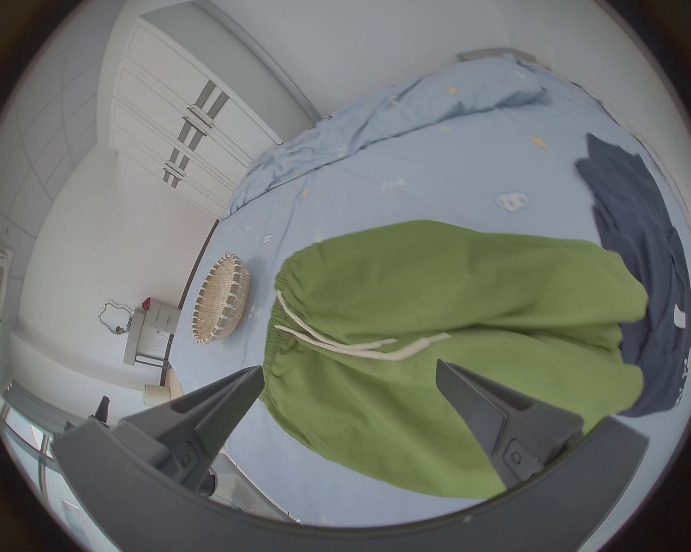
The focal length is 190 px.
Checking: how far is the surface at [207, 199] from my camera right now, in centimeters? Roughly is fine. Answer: 167
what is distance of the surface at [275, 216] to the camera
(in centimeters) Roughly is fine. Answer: 59
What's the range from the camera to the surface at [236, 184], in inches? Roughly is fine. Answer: 57
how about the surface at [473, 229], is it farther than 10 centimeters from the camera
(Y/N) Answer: Y
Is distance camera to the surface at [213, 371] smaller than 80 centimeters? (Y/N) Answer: Y
